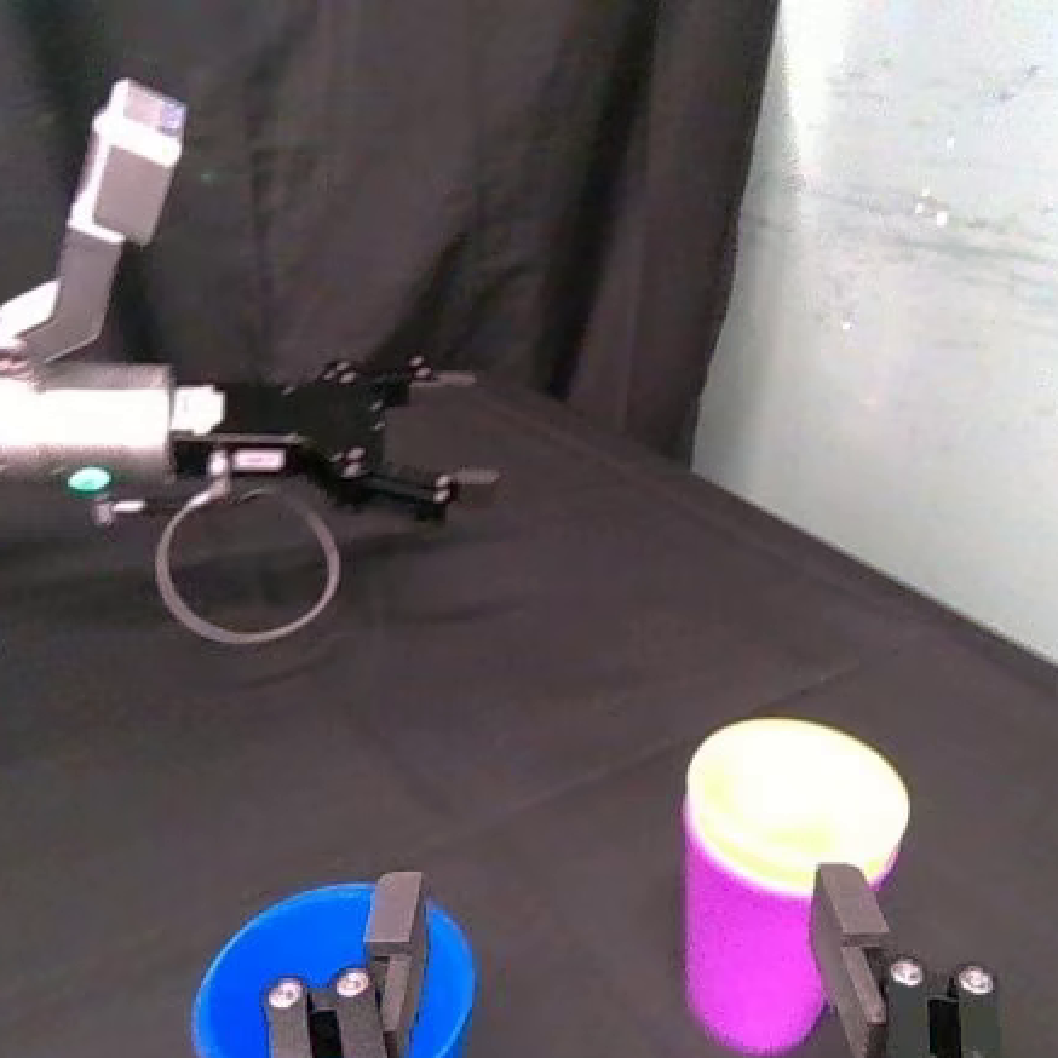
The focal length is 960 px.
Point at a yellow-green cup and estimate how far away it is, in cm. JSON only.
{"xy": [792, 788], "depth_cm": 28.8}
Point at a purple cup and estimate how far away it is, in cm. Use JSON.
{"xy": [768, 933], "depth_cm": 26.7}
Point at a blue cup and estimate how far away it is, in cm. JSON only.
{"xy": [265, 947], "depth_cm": 24.5}
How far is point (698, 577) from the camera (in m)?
0.59
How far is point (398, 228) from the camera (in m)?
0.85
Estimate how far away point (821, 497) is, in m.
1.00
